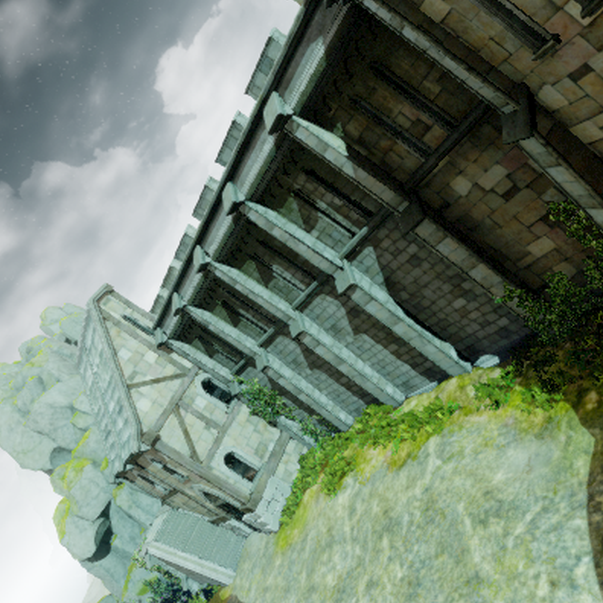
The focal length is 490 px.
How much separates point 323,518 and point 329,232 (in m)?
11.4

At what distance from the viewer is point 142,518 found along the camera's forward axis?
3333cm

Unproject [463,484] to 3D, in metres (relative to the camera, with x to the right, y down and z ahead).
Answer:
(4.17, 4.72, 12.77)

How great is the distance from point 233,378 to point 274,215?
445 inches

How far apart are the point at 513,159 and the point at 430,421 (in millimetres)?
8369

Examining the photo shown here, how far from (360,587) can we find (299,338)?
8435mm

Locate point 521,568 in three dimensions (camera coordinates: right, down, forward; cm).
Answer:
(428, 519, 971)

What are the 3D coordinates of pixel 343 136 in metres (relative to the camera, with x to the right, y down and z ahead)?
(1.10, -4.40, 12.82)

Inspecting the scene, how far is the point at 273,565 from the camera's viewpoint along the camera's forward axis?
21169 millimetres

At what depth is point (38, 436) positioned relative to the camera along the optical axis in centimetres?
3649

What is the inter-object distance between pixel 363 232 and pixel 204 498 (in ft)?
56.3

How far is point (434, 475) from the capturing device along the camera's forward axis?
14.0 metres

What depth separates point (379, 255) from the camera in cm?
1511

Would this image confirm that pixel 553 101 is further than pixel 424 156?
No

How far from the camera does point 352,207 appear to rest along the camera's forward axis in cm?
1436

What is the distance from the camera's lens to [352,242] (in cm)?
1509

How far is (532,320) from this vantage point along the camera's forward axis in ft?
42.7

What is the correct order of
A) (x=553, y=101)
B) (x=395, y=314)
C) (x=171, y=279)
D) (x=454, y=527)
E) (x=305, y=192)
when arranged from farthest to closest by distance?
(x=171, y=279) → (x=395, y=314) → (x=305, y=192) → (x=454, y=527) → (x=553, y=101)

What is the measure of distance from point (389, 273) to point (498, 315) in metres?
3.46

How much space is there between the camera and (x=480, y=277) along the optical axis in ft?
43.9

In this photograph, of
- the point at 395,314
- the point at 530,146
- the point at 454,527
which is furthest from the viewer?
the point at 395,314

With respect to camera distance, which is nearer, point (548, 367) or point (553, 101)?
point (553, 101)

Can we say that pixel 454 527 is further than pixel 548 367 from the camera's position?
No
